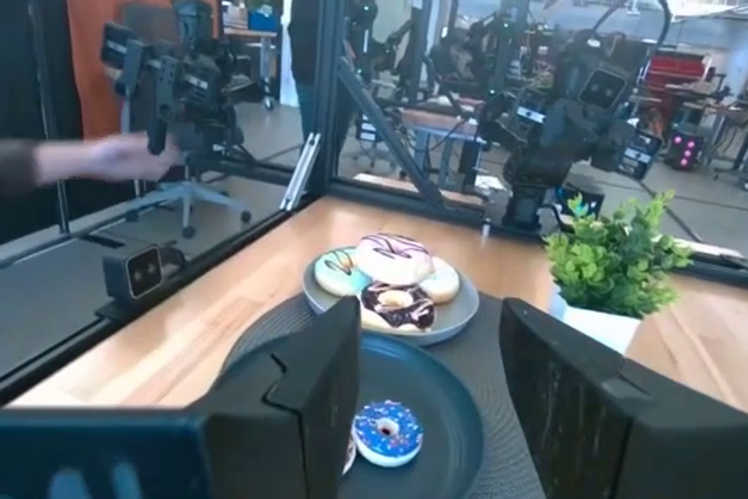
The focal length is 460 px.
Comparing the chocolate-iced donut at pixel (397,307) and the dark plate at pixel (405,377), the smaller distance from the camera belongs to the dark plate.
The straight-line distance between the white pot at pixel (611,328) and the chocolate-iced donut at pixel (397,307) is 19.6 cm.
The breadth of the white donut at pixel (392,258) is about 8.0 cm.
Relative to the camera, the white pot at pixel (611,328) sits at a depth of 40.9 cm.
